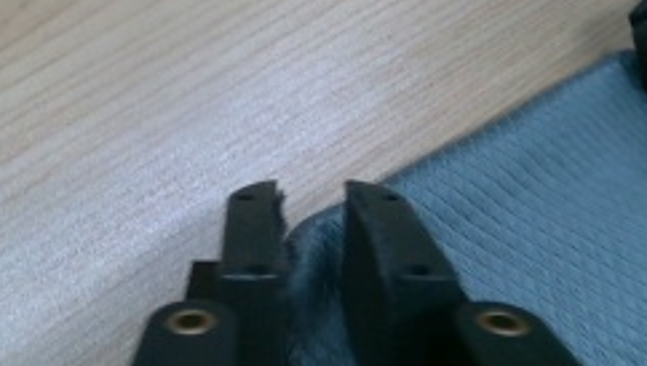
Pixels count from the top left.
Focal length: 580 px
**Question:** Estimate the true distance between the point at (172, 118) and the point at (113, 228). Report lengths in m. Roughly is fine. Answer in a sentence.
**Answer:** It's about 0.03 metres.

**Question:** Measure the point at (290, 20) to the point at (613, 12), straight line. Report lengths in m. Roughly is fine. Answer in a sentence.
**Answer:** They're about 0.09 metres apart.

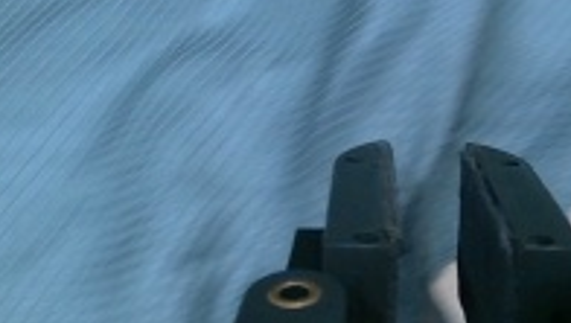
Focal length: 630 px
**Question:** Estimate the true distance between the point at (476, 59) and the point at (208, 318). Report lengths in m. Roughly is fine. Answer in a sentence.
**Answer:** It's about 0.08 metres.

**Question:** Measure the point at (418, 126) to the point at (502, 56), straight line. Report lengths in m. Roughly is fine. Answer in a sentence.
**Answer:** They're about 0.03 metres apart.

